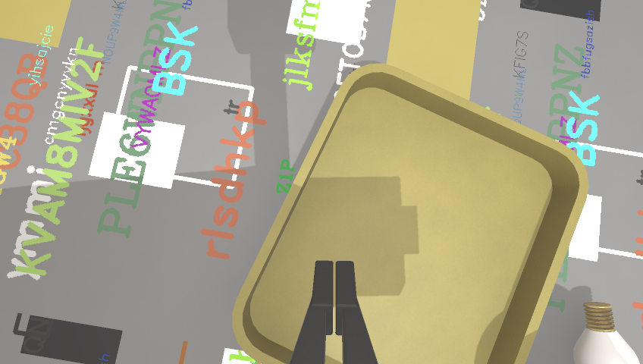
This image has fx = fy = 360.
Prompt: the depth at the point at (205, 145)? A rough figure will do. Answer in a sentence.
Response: I'd estimate 20cm.

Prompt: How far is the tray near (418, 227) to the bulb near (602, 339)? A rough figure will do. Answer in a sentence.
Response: I'd say 10cm.

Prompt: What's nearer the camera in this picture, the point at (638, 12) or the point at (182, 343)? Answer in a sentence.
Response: The point at (182, 343) is closer to the camera.

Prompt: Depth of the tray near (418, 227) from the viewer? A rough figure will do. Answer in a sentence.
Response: The depth is 20cm.

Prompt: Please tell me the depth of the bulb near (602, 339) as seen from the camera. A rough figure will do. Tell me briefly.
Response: 18cm.

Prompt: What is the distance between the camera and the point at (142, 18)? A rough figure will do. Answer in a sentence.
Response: It's 21cm away.

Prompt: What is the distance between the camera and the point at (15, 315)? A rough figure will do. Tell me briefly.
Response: 19cm, roughly.

